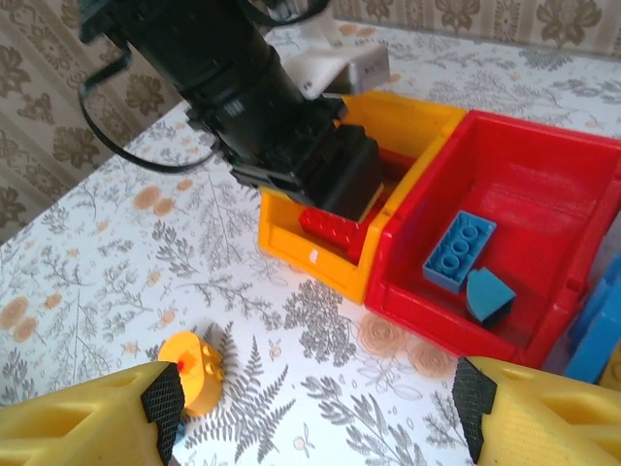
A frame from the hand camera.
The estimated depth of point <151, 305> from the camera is 389 millimetres.
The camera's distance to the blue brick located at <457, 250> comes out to 308 millimetres.
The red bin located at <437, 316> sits 257 millimetres from the camera.
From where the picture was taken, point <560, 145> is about 276 millimetres away.
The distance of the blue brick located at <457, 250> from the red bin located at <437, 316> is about 74 millimetres.
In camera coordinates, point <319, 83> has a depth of 237 millimetres.
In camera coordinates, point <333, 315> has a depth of 327 millimetres.
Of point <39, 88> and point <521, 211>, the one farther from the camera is point <39, 88>.
